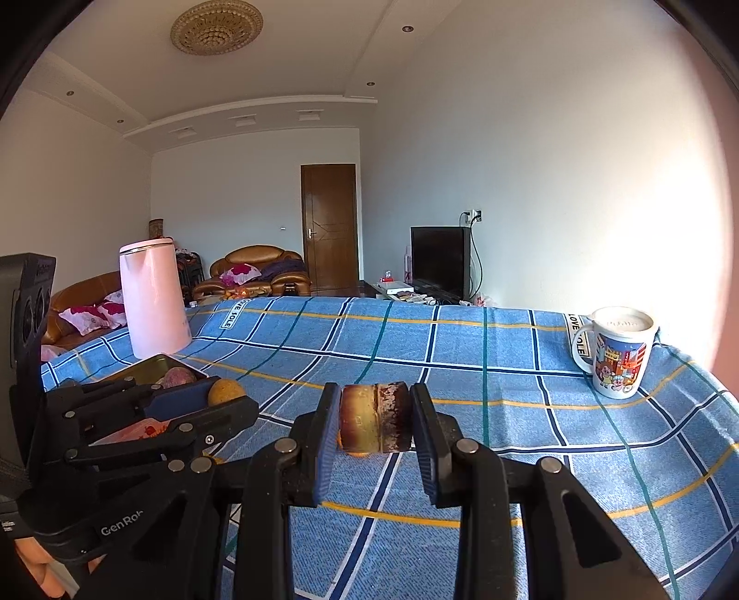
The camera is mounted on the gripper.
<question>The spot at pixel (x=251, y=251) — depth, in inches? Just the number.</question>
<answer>144.6</answer>
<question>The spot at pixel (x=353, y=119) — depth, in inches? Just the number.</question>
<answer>140.1</answer>
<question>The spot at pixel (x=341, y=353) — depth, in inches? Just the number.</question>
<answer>16.3</answer>
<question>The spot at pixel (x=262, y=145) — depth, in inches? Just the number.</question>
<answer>141.3</answer>
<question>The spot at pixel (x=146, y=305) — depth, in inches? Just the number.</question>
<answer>15.5</answer>
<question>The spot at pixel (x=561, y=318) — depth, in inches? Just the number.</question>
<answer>15.0</answer>
